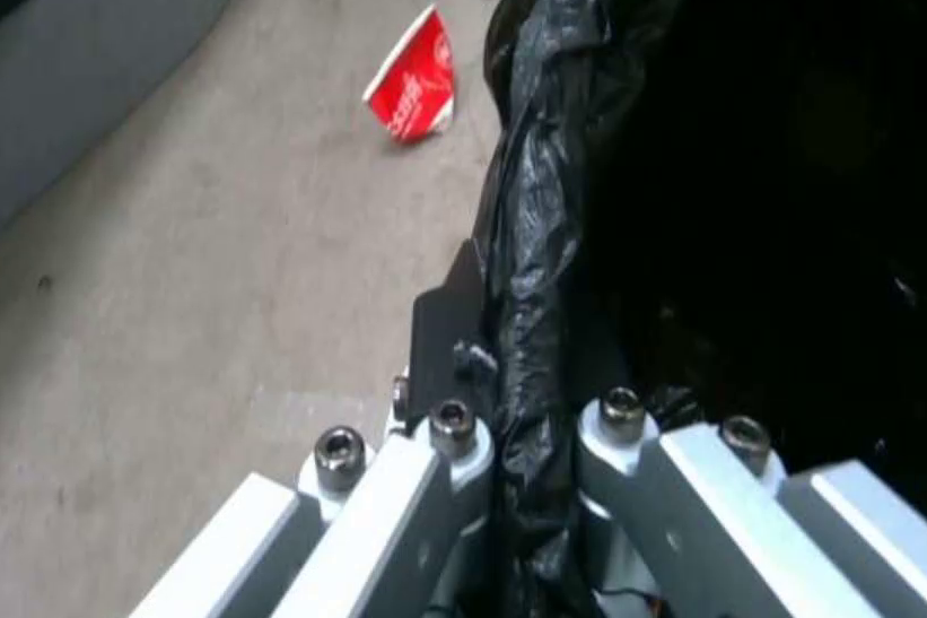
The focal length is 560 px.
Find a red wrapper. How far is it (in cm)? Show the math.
Position in the image: (410, 93)
Edges: (388, 130), (450, 46)
Apparent span = √((450 − 388)² + (130 − 46)²) = 104 px
True span ≈ 13.5 cm
Distance = focal length × true span ÷ apparent span = 560 × 13.5 ÷ 104 = 72.7 cm
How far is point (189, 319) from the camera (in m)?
0.60
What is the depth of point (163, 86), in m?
0.88
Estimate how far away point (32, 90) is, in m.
0.71
